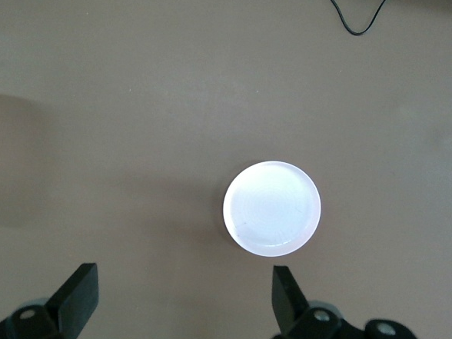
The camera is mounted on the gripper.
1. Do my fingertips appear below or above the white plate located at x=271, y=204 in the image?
below
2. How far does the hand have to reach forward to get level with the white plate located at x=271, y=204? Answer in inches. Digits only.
16.1
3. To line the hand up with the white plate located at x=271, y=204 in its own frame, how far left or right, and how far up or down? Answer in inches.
right 5.5, down 2.6
